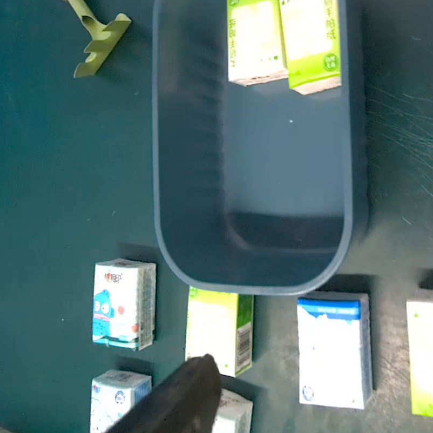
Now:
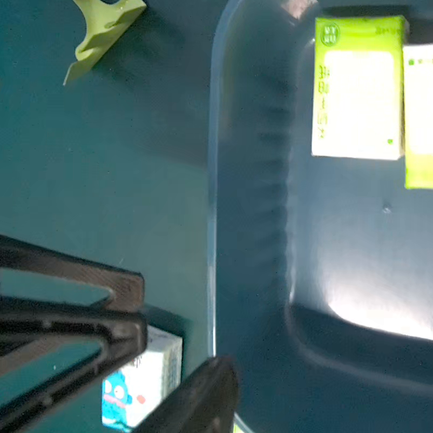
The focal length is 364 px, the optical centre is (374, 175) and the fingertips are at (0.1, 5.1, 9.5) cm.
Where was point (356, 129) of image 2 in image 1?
[255, 56]
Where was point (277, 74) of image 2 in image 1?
[206, 34]
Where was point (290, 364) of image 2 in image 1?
[226, 247]
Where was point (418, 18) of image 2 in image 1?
out of view
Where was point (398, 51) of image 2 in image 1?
out of view
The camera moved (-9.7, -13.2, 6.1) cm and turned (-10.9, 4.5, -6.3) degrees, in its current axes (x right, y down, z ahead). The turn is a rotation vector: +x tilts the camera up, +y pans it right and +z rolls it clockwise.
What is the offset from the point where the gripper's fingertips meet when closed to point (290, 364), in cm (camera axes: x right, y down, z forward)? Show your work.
Match in image 1: (226, 247)
Lens distortion: small
Without the rotation = (226, 247) rotated by (10.9, -4.5, 6.3) degrees = (191, 160)
Disparity in y = 160 - 364 = -204 px
Pixels from centre = 160 - 175 = -15 px
Depth = (focal length × move down - pixels from centre × move ahead) / disparity = (364 × (-13.2) - (-15) × 6.1) / (-204) = (-4804.8 - (-91.5)) / (-204) = -4713.3 / (-204) = 23.1 cm
Right of the camera ≈ -5.4 cm
Down from the camera ≈ 11.2 cm
From the fingertips = (right, down, depth) - fingertips = (-5.4, 11.2, 23.1) - (0.1, 5.1, 9.5) = (-5.5, 6.1, 13.6) cm
Between the fingers? no
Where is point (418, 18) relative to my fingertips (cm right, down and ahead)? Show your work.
Match in image 1: out of view, so can't triangulate
Depth ≈ 21.1 cm
Right of the camera ≈ 2.5 cm
Down from the camera ≈ -8.5 cm
From the fingertips = (right, down, depth) - fingertips = (2.5, -8.5, 21.1) - (0.1, 5.1, 9.5) = (2.4, -13.6, 11.6) cm
Between the fingers? no
